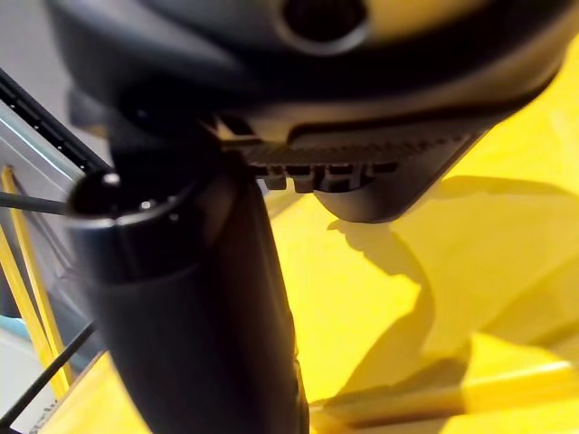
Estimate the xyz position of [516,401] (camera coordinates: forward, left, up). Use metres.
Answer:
(0.063, -0.052, -0.042)

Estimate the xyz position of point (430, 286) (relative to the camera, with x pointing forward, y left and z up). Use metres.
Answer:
(0.121, -0.060, -0.028)

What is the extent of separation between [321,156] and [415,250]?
0.320ft

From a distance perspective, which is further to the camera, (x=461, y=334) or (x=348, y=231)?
(x=348, y=231)

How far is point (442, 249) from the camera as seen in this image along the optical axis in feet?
0.425

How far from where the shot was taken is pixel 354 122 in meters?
0.050

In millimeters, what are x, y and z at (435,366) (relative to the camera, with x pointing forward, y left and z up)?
(87, -44, -45)

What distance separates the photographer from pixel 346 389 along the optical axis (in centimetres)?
11.4

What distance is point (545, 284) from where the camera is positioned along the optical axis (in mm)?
96

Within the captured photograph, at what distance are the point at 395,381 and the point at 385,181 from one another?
0.083 metres

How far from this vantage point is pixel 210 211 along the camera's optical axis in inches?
1.96

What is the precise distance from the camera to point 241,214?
0.056 metres

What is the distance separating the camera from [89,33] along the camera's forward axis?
0.043m

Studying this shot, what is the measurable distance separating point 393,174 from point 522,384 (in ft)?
0.265

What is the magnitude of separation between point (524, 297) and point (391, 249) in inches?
2.37

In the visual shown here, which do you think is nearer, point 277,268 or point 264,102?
point 264,102

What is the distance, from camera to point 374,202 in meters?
0.139

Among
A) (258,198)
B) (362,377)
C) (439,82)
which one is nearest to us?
(439,82)

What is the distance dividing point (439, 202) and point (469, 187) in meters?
0.016

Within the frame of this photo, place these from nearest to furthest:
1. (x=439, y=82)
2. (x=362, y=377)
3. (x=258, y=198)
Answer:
(x=439, y=82)
(x=258, y=198)
(x=362, y=377)

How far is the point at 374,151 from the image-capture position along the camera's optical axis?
0.061m

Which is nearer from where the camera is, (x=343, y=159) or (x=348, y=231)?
(x=343, y=159)

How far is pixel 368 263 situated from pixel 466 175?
7.3cm
